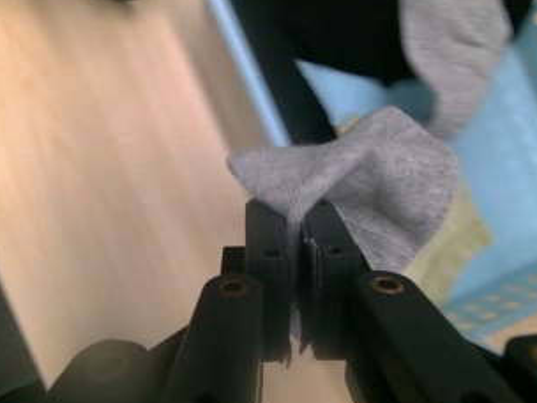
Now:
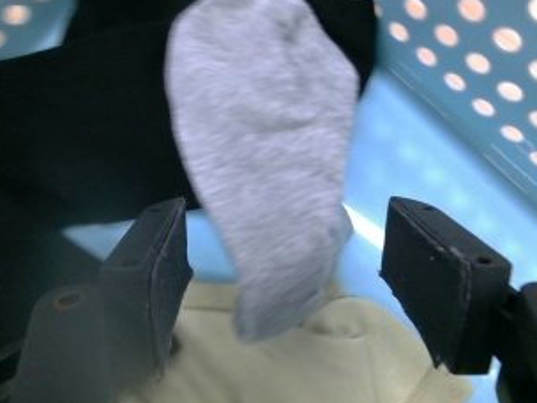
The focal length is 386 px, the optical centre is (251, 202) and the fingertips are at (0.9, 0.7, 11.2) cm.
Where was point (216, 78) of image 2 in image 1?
out of view
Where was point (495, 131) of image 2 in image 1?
out of view
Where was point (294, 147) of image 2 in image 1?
[468, 55]
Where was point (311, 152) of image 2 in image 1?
[476, 62]
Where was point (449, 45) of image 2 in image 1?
out of view
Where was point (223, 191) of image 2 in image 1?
[423, 63]
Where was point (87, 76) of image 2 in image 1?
out of view
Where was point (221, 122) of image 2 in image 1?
[436, 24]
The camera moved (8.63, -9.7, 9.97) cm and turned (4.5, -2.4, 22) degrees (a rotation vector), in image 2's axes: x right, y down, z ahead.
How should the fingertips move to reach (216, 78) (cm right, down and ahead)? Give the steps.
In image 1: out of view, so can't triangulate
Estimated depth ≈ 13.9 cm
Right of the camera = (x - centre x) × depth / focal length = (216 - 251) × 13.9 / 386 = -1.3 cm
Down from the camera = (y - centre y) × depth / focal length = (78 - 202) × 13.9 / 386 = -4.5 cm
Offset = (right, down, depth) - fingertips = (-1.3, -4.5, 13.9) - (0.9, 0.7, 11.2) = (-2.2, -5.2, 2.7) cm
Would the fingertips close on that exact spot? no
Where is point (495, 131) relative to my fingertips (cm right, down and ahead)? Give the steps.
In image 1: out of view, so can't triangulate
Estimated depth ≈ 15.6 cm
Right of the camera = (x - centre x) × depth / focal length = (495 - 251) × 15.6 / 386 = 9.9 cm
Down from the camera = (y - centre y) × depth / focal length = (131 - 202) × 15.6 / 386 = -2.9 cm
Offset = (right, down, depth) - fingertips = (9.9, -2.9, 15.6) - (0.9, 0.7, 11.2) = (9.0, -3.6, 4.4) cm
Would the fingertips close on that exact spot? no
